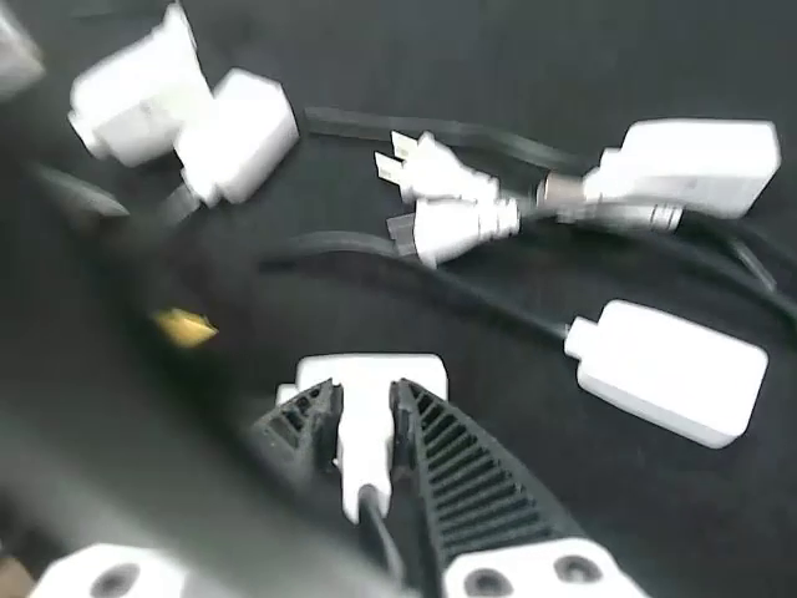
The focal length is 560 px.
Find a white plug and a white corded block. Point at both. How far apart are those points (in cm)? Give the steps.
White plug: pixel (430, 173), depth ≈ 22.2 cm
White corded block: pixel (233, 143), depth ≈ 23.6 cm
Difference in the image plane ≈ 8.2 cm
Depth difference = 23.6 - 22.2 = 1.4 cm
Total distance = sqrt(difference in the image plane^2 + depth difference^2) = sqrt(8.2^2 + 1.4^2) = 8.3 cm
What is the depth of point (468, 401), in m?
0.20
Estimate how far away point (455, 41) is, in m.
0.25
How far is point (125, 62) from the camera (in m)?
0.24
